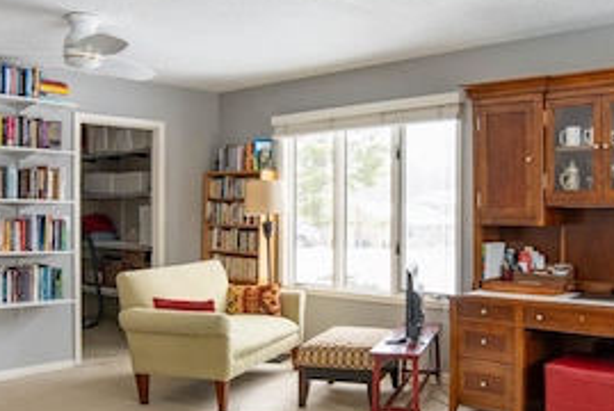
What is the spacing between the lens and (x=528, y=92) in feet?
13.2

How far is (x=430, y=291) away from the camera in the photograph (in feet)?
16.4

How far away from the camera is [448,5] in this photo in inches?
149

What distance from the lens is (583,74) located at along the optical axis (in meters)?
3.79

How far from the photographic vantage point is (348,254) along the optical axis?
18.4 ft

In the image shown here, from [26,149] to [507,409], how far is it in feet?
12.7

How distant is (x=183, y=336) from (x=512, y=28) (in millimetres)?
2860

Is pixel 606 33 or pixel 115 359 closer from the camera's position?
pixel 606 33

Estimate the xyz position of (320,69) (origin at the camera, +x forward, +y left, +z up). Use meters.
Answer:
(5.51, -0.12, 1.11)

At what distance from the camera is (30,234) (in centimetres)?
518

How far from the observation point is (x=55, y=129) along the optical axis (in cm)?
535

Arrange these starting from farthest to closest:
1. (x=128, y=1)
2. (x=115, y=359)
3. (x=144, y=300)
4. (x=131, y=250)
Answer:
(x=131, y=250) > (x=115, y=359) > (x=144, y=300) > (x=128, y=1)

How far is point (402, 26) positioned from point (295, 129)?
1803 mm

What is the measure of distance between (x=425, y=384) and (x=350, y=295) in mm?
1068

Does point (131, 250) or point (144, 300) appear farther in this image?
point (131, 250)

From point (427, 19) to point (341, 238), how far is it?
2.14 m

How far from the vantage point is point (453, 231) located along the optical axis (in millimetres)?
4904

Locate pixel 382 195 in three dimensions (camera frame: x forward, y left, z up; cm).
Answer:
(538, -61, 8)

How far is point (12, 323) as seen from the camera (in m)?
5.24

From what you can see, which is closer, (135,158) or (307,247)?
(307,247)

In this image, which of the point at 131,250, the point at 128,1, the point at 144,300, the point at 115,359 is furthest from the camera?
the point at 131,250

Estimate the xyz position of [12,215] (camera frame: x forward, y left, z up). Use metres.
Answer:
(5.26, 2.24, -0.08)

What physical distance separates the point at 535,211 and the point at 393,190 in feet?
4.79
